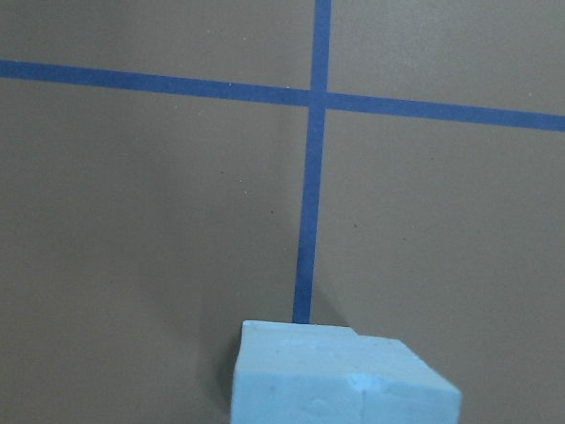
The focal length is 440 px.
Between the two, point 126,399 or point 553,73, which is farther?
point 553,73

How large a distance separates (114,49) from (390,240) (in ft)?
0.629

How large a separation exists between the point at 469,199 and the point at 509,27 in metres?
0.110

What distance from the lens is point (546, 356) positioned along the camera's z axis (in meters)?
0.258

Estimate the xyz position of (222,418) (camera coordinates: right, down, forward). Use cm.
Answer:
(-3.3, 11.4, 24.5)

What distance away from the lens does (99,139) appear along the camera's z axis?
24.8 cm

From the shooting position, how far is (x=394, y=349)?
0.188m

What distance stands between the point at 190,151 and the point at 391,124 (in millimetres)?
118

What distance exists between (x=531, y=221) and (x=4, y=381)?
0.311 meters

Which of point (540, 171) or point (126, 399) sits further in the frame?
point (540, 171)

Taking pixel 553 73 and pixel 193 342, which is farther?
pixel 553 73

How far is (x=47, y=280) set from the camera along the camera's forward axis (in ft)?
0.797

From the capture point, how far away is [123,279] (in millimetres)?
245

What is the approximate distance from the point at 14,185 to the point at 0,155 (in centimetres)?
1.9

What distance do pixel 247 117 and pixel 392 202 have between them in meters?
0.097

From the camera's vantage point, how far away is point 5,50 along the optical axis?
0.811 ft

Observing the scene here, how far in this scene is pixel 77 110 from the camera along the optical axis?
9.77 inches

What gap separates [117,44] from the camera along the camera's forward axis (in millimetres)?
251

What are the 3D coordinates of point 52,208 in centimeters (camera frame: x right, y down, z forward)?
(-12.6, -0.2, 24.5)

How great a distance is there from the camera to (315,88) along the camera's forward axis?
25.7 centimetres

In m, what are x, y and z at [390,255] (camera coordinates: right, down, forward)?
(0.063, 0.025, 0.256)
